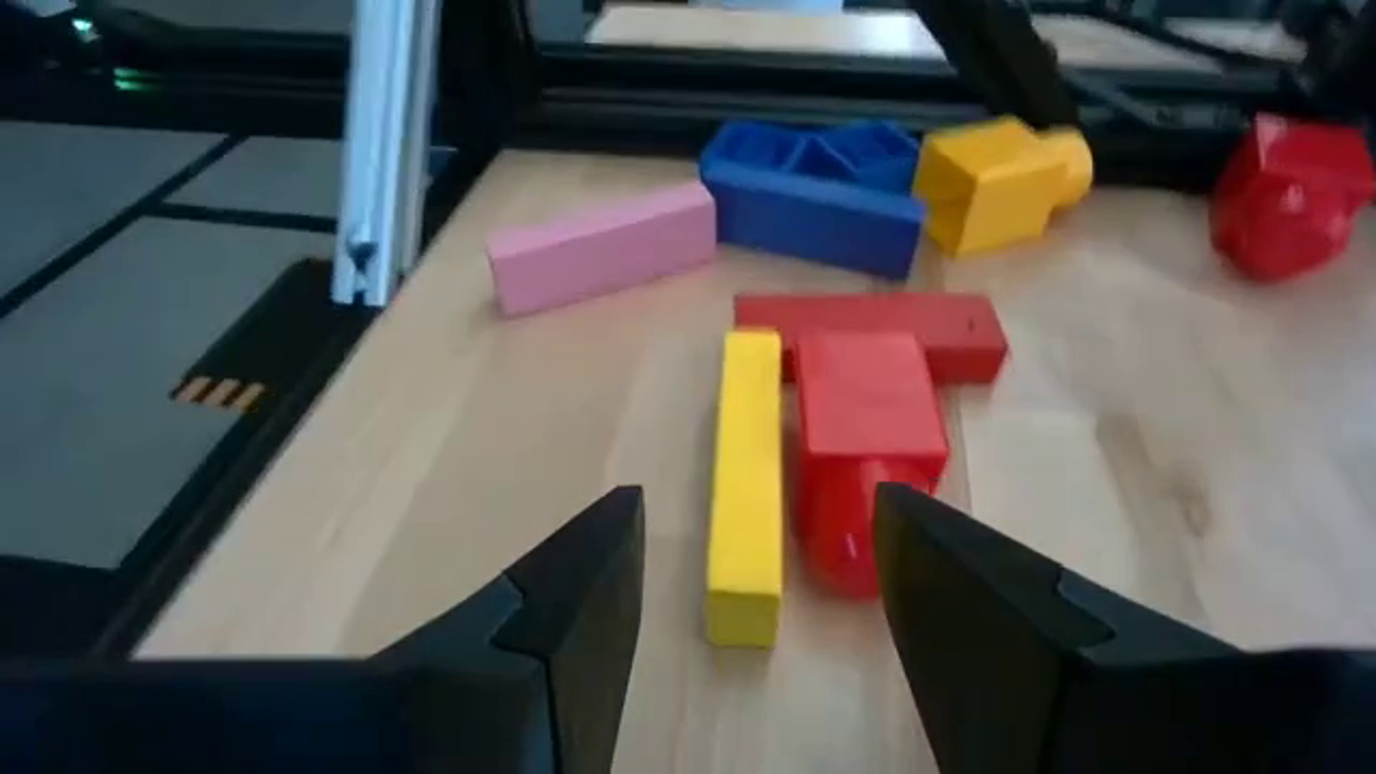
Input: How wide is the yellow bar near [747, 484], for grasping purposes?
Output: About 0.015 meters.
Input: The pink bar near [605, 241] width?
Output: About 0.027 meters.
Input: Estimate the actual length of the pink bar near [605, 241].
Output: About 0.072 meters.
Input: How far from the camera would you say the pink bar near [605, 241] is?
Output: About 0.217 meters.
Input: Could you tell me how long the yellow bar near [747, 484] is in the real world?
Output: About 0.073 meters.
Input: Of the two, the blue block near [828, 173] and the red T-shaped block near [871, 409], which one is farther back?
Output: The blue block.
